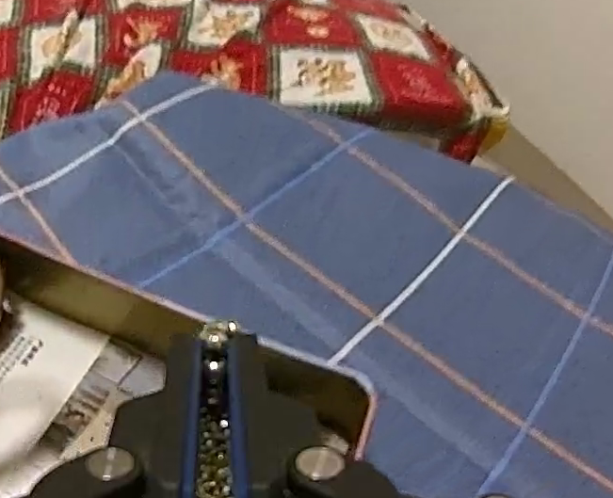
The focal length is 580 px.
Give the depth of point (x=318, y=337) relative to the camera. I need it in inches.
10.8

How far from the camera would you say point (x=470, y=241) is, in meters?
0.339

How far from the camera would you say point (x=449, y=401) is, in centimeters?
26.0

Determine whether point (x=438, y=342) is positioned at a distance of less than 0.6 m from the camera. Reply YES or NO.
YES.

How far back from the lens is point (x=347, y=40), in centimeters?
52.4

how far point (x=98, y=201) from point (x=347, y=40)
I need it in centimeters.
32.2

